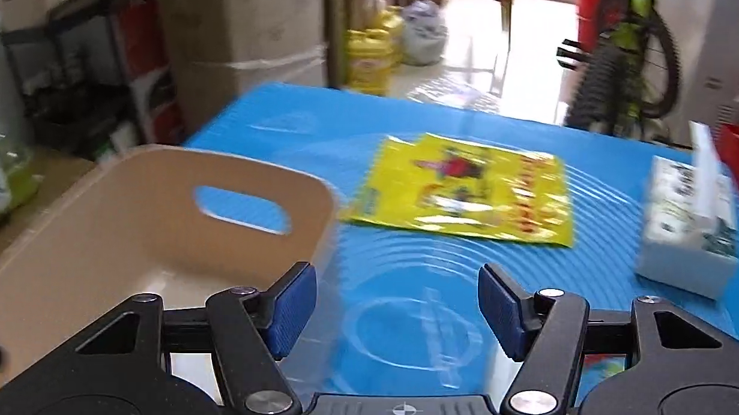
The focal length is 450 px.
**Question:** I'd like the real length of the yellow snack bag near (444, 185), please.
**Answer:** 0.209 m

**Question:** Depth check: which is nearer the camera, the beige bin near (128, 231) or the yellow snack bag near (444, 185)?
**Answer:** the beige bin

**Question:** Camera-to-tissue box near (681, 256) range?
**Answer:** 0.323 m

